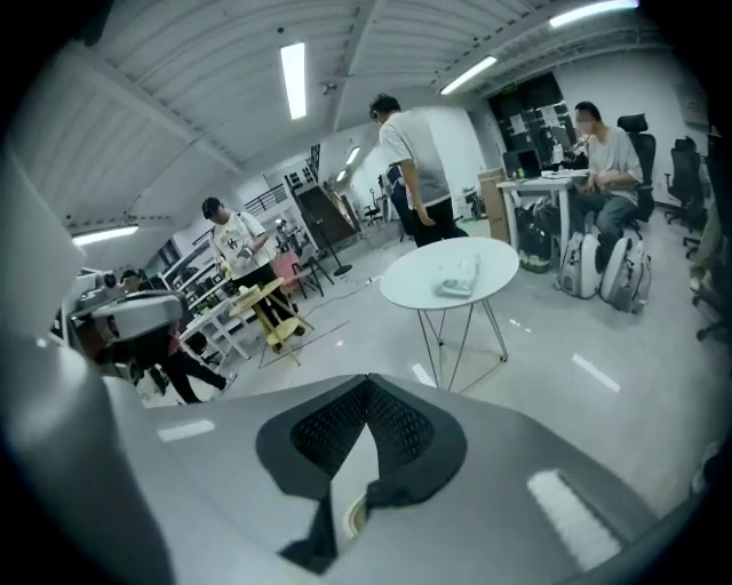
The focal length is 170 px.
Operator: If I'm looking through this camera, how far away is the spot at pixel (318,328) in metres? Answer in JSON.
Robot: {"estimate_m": 1.91}
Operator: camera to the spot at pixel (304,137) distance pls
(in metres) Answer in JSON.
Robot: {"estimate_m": 2.59}
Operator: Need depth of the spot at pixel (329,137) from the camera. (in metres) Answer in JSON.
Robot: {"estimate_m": 2.73}
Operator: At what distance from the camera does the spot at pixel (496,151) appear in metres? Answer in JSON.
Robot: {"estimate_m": 2.75}
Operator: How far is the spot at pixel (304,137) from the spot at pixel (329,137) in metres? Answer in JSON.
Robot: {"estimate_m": 0.50}
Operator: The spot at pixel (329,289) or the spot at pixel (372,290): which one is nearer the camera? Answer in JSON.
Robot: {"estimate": "spot at pixel (372,290)"}
